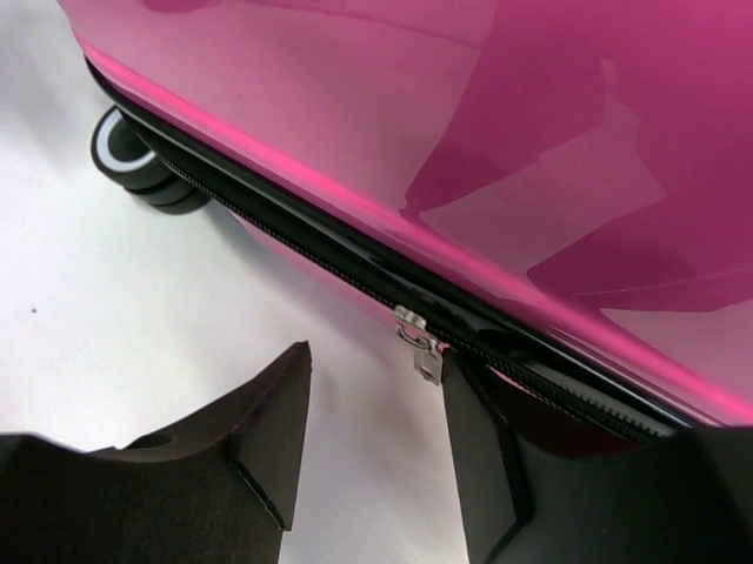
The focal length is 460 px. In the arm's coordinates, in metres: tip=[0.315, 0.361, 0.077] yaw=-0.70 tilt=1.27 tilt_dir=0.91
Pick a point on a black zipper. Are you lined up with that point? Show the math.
Black zipper: pixel (294, 241)
Going straight down, the gripper lands at: (400, 400)
Error right in the image: about -0.020 m
Error up in the image: about 0.027 m
Image right, in the arm's axes = (cos(yaw), sin(yaw)) = (cos(-0.70), sin(-0.70)) = (0.765, -0.644)
Image up, in the arm's axes = (-sin(yaw), cos(yaw)) = (0.644, 0.765)
Move = error right * image right + error up * image up = -0.020 * (0.765, -0.644) + 0.027 * (0.644, 0.765) = (0.002, 0.034) m
New position = tip + move = (0.315, 0.361) + (0.002, 0.034) = (0.317, 0.395) m
Distance to move = sqrt(0.002^2 + 0.034^2) = 0.034 m
Lined up (within 0.02 m)? 0.034 >= 0.02, so no
